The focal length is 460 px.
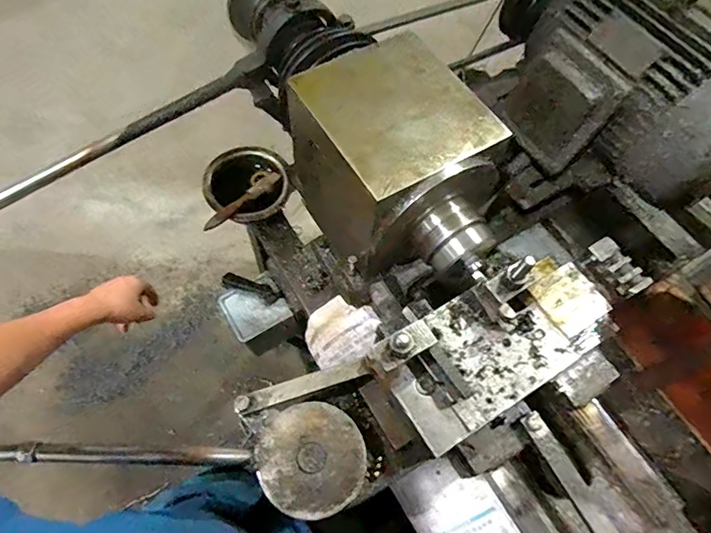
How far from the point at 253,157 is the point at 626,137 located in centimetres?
51.4

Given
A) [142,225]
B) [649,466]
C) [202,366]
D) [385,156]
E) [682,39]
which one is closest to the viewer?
[385,156]

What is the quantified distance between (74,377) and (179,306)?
0.347 m

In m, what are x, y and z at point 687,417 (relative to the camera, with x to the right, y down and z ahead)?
(0.432, 0.197, 0.617)

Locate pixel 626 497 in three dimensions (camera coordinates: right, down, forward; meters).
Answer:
(0.282, 0.240, 0.489)

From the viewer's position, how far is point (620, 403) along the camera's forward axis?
644 millimetres

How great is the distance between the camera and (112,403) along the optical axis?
1259mm

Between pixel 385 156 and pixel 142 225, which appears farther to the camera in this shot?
pixel 142 225

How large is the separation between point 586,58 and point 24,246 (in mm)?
1638

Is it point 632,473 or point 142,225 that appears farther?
point 142,225

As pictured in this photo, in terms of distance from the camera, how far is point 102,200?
5.019 feet

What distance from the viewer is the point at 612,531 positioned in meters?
0.427

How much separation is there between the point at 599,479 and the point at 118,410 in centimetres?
119.4

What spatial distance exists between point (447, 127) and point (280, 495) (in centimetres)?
37.4

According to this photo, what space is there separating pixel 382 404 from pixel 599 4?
0.556 metres

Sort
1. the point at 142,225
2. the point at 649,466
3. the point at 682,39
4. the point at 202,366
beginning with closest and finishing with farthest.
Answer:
the point at 649,466, the point at 682,39, the point at 202,366, the point at 142,225

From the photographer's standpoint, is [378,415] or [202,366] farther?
[202,366]

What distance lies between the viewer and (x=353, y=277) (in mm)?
550

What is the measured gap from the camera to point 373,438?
46.2cm

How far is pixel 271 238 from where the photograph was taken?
730mm

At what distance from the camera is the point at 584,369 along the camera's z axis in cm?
50.7

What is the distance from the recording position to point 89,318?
21.37 inches

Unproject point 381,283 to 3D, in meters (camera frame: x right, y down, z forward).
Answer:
(0.031, 0.020, 0.561)
